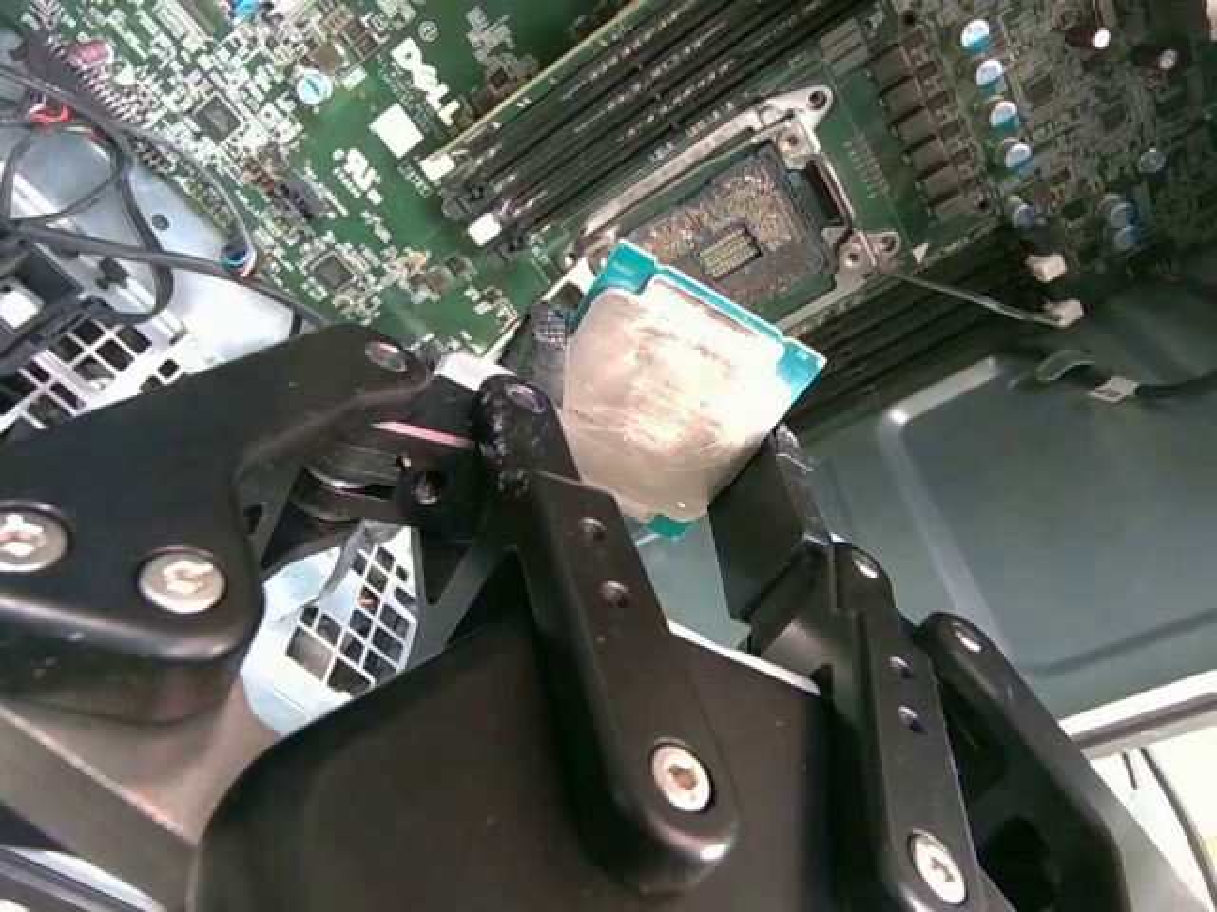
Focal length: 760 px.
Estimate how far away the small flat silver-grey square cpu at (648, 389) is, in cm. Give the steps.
True span ≈ 4.1 cm
Edge pixels: (570, 343), (753, 452)
Apparent span = √((753 - 570)² + (452 - 343)²) = 213 px
Depth = focal length × true span / apparent span = 760 × 4.1 / 213 = 14.6 cm
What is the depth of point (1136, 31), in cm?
21.9
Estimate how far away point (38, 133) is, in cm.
22.9
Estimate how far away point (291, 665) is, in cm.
28.1
